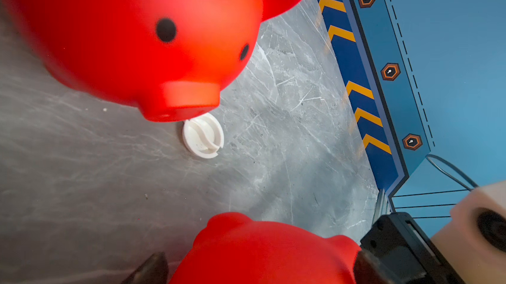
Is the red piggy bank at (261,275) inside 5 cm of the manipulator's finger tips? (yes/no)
Yes
